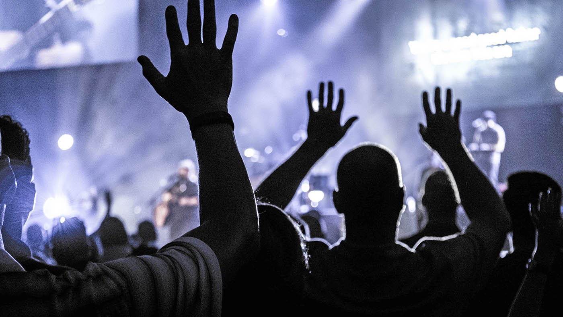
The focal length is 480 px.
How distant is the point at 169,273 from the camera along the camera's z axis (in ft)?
2.46

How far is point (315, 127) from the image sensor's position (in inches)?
81.0

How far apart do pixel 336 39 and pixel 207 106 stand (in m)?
12.6

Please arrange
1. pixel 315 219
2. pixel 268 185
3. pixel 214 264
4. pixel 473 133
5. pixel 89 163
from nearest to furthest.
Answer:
pixel 214 264
pixel 268 185
pixel 315 219
pixel 89 163
pixel 473 133

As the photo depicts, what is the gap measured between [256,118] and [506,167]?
689 cm

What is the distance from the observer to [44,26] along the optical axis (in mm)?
8328

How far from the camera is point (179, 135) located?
12562mm

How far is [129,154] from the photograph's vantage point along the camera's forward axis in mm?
11648

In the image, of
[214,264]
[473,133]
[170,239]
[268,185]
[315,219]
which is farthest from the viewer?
[473,133]

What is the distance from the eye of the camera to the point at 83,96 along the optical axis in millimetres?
10367

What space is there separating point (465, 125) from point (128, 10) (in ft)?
29.0

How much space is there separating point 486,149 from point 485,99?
171 centimetres

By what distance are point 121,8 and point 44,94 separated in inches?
89.7

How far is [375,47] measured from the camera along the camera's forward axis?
12711 mm

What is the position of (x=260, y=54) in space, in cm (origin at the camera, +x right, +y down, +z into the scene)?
(-57, -287, 1323)

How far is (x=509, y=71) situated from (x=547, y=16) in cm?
143

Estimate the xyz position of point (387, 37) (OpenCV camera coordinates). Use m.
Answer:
(2.77, -3.15, 12.49)

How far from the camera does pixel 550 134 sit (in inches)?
480

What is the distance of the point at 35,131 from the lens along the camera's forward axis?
30.7 feet

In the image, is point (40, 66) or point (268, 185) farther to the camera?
point (40, 66)

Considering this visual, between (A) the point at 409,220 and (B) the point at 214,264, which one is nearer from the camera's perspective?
(B) the point at 214,264

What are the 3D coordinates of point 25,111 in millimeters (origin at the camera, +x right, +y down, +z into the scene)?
(-4832, -882, 9055)

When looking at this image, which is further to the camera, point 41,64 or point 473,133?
point 473,133
